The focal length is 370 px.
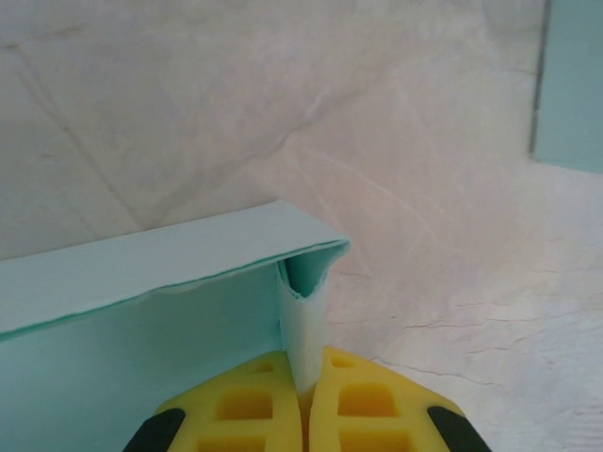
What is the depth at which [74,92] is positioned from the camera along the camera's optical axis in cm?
6.9

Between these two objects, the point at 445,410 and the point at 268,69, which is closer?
the point at 445,410

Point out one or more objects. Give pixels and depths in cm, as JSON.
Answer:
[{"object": "sheet", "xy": [573, 85], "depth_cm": 12.4}]

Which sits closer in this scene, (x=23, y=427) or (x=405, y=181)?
(x=23, y=427)

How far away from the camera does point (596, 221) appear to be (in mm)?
182

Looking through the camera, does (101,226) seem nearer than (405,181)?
Yes

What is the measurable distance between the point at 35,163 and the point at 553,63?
0.155 m

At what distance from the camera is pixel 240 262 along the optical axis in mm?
71

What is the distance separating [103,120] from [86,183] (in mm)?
13

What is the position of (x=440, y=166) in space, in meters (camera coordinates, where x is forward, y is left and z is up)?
(0.120, -0.046, 0.020)

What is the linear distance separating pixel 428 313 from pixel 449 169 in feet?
0.187

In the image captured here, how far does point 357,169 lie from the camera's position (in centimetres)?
10.5

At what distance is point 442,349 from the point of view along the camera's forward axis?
0.157m

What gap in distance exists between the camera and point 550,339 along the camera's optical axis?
20.4 centimetres

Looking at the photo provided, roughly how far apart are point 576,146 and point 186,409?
14.7cm

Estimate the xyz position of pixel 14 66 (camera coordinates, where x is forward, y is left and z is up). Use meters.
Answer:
(0.064, 0.049, 0.028)

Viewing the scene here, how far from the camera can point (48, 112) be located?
68mm

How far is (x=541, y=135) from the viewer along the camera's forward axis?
0.137 metres
